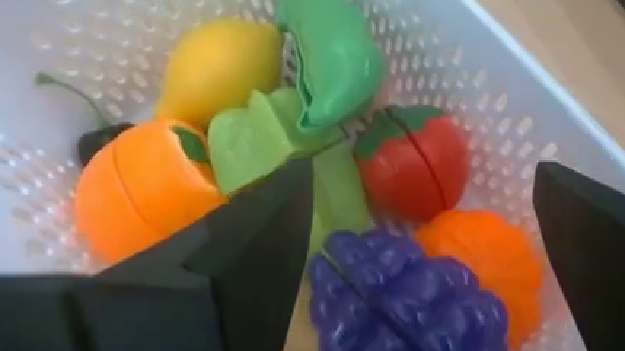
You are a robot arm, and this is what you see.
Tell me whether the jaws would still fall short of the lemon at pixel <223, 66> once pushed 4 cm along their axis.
Yes
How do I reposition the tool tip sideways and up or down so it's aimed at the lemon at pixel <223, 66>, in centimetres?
7.1 cm to the left and 0.8 cm up, roughly.
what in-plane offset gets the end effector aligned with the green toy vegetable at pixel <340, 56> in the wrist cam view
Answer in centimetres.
You'd go 2.4 cm to the left and 1.7 cm up.
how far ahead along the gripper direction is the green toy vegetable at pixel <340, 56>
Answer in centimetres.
Roughly 6.5 cm ahead of the tips.
